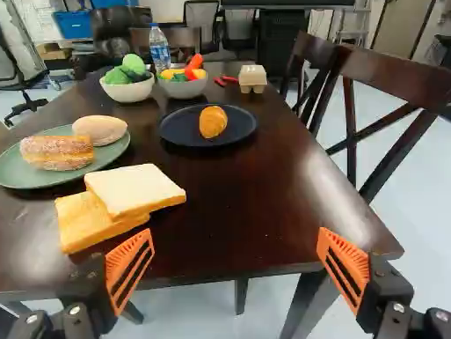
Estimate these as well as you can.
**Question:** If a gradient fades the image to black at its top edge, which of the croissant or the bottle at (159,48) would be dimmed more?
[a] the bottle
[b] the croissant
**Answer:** [a]

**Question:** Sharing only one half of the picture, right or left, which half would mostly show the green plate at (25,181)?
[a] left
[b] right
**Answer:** [a]

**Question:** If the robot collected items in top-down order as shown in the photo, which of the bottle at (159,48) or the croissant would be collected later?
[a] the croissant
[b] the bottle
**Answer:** [a]

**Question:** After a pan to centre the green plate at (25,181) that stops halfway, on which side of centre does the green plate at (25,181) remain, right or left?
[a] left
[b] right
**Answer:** [a]

